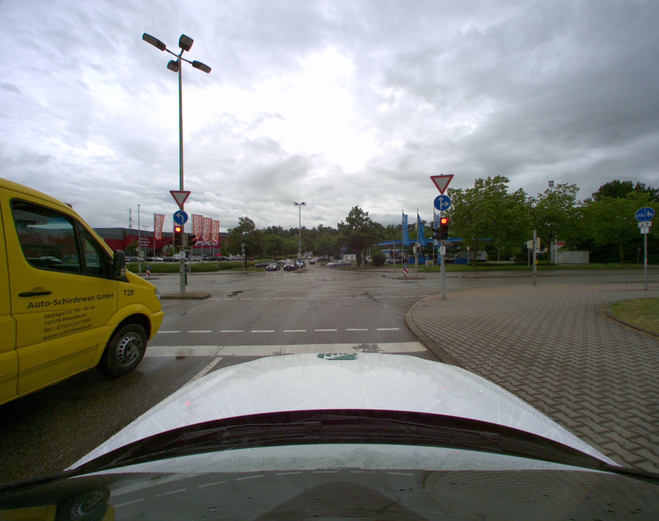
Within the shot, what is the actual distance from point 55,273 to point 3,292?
0.43 m

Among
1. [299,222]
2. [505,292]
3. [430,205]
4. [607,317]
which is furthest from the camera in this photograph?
[299,222]

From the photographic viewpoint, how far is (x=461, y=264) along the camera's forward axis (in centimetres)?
4205

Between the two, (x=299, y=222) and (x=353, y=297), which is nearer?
(x=353, y=297)

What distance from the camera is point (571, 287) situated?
12.0 m

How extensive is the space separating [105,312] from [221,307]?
220 inches

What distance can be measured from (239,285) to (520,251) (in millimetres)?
45973

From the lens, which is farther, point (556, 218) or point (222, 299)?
point (556, 218)

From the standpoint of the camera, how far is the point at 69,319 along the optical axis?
2593 millimetres

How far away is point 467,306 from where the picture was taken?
7421mm

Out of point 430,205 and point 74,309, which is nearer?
point 74,309

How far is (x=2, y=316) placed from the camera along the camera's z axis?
81.3 inches

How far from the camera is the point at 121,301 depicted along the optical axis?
10.7 feet

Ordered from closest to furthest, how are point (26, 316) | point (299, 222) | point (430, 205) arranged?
point (26, 316), point (430, 205), point (299, 222)

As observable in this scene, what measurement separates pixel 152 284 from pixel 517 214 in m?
34.9

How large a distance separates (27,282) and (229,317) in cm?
485

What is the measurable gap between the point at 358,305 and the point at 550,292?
7880 millimetres

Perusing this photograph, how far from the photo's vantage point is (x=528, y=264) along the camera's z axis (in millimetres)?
41383

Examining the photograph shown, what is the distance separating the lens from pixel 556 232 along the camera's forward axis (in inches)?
1539

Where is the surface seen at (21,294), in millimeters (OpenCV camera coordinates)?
(-2777, 311, 2187)

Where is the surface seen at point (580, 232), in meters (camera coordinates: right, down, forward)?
(34.24, -3.66, 34.30)

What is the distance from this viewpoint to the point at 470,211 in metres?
34.4

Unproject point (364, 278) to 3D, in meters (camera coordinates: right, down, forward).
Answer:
(2.67, 1.70, 21.97)
